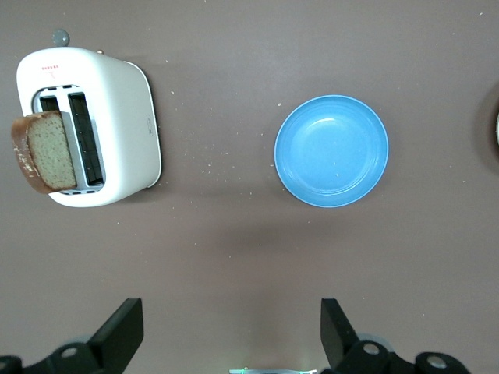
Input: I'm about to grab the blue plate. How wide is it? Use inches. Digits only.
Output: 7.8
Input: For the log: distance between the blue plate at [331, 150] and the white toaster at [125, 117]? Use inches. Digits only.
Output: 13.8
